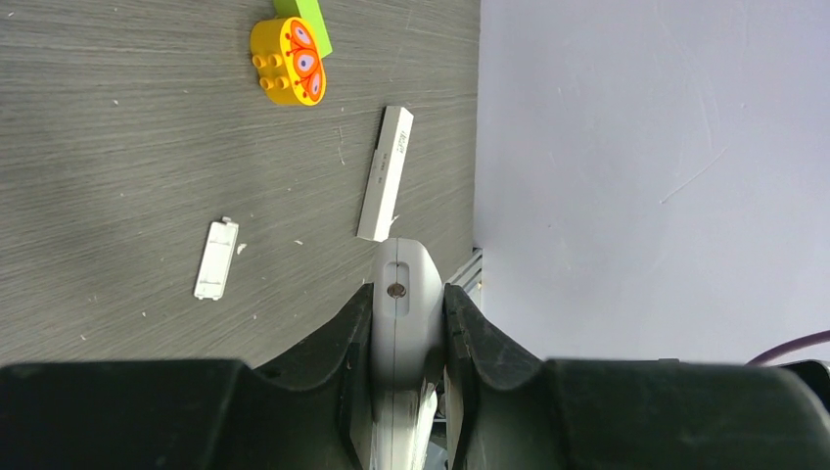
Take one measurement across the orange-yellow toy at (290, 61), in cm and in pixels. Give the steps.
True size ≈ 4.8 cm
Opposite edges: (257, 71), (318, 54)
Size in pixels = √((318 - 257)² + (71 - 54)²) = 63 px
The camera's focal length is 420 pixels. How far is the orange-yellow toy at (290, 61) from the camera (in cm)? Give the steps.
Depth = focal length · true size / size in pixels = 420 · 4.8 / 63 = 32.0 cm
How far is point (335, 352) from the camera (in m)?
0.08
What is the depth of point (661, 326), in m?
0.72
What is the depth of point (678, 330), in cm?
71.3
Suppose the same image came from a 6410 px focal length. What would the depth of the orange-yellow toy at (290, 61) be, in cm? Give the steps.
Depth = focal length · true size / size in pixels = 6410 · 4.8 / 63 = 488.4 cm
